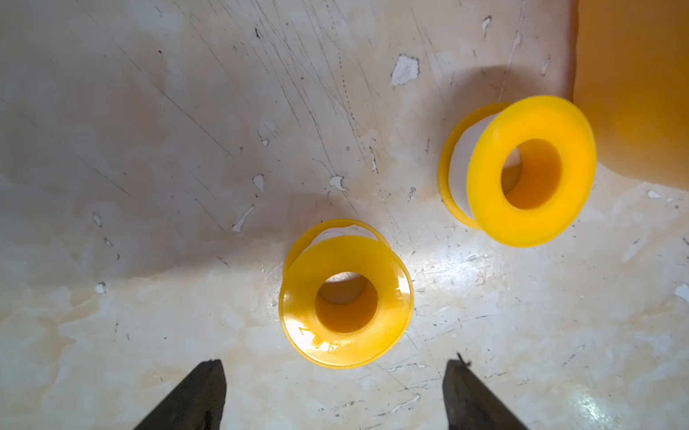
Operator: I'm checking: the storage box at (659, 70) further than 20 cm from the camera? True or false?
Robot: False.
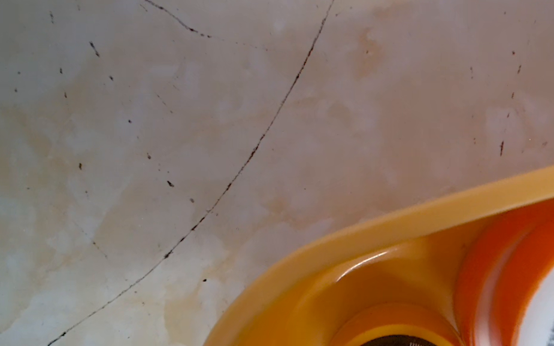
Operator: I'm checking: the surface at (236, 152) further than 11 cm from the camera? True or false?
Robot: True.
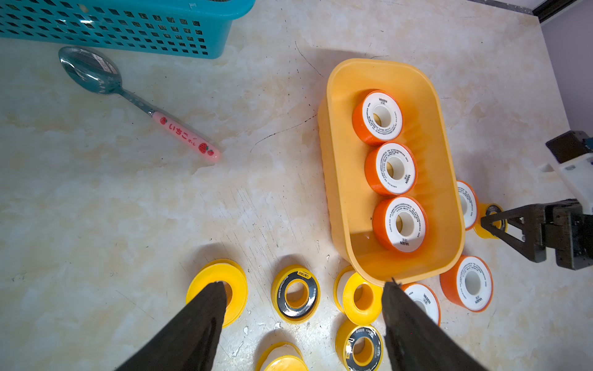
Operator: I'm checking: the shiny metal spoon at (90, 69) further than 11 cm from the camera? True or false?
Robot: True.
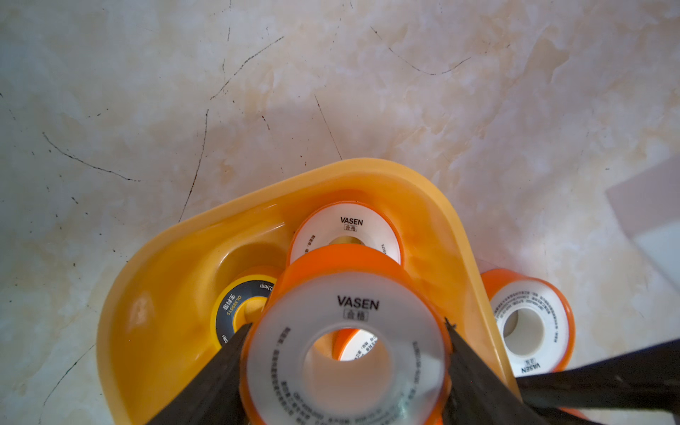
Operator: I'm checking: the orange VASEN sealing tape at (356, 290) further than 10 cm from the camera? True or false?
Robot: False.
